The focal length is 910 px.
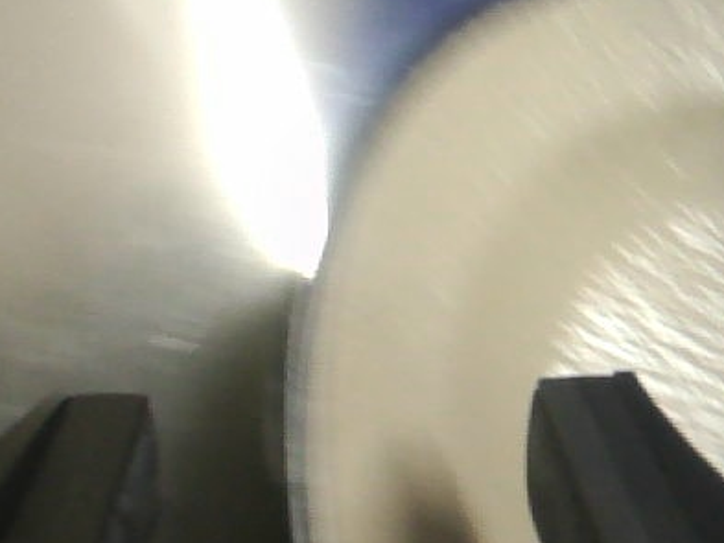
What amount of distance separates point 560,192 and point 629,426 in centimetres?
11.6

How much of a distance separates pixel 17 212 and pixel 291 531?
8.7cm

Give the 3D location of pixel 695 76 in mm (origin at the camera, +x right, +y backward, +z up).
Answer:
(78, -211, 46)

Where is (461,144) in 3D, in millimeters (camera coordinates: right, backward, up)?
(22, -201, 28)

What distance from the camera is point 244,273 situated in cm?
19.8

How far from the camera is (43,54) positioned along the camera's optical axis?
21.2 centimetres

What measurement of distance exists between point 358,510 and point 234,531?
0.024 metres

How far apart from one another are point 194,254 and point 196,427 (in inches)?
1.50

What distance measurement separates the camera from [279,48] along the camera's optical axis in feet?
0.729

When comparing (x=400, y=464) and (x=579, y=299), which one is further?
(x=579, y=299)

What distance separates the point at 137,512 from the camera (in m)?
0.102

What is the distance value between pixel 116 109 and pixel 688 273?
0.140 m

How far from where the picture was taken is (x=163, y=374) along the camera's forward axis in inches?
7.32

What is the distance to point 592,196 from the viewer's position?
0.213m

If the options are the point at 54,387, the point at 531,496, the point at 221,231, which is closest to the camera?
the point at 531,496

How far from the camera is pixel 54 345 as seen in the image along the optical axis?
0.182 meters

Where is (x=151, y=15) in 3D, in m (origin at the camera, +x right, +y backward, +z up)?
(-0.053, -0.225, 0.064)

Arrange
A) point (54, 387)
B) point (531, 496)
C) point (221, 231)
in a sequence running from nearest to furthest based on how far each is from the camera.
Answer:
point (531, 496)
point (54, 387)
point (221, 231)

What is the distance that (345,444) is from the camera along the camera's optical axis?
0.175 meters

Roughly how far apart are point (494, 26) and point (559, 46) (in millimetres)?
16

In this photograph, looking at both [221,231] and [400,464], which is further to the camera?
[221,231]

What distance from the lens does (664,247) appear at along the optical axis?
0.720 ft
